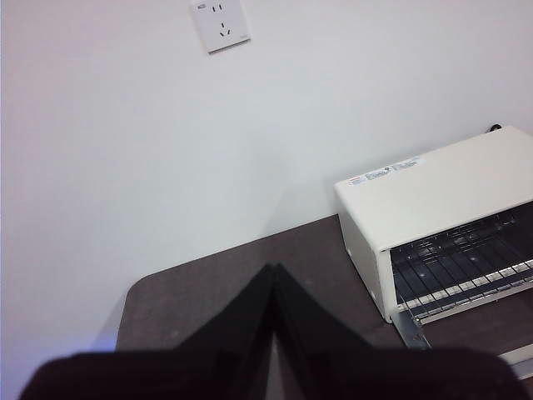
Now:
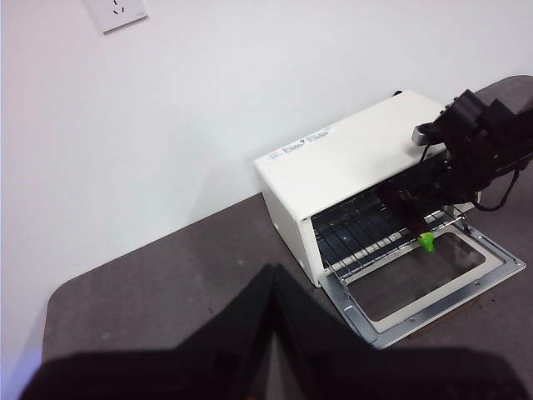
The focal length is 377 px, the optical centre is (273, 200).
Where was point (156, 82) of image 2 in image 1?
[250, 101]
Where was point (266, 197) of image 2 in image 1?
[342, 221]
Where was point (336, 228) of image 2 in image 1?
[414, 263]
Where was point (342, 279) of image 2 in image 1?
[417, 319]
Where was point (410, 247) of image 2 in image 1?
[497, 296]
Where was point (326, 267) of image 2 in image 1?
[399, 302]
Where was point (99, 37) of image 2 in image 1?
[204, 57]
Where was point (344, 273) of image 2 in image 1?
[419, 313]
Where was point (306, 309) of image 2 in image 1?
on the gripper
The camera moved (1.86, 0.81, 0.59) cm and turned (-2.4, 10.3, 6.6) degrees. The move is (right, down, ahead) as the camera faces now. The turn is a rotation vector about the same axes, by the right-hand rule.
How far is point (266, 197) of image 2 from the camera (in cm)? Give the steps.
Match in image 1: (342, 221)
Lens distortion: small
Corrected for the turn = (342, 221) rotated by (2.4, -10.3, -6.6) degrees = (275, 201)
Shift in x = 275 − 266 = 9 px, too small to triangulate
Depth ≈ 76.2 cm
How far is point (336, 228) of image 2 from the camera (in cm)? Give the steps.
Match in image 1: (414, 263)
Lens distortion: small
Corrected for the turn = (414, 263) rotated by (2.4, -10.3, -6.6) degrees = (345, 232)
Shift in x = 345 − 336 = 9 px, too small to triangulate
Depth ≈ 76.5 cm
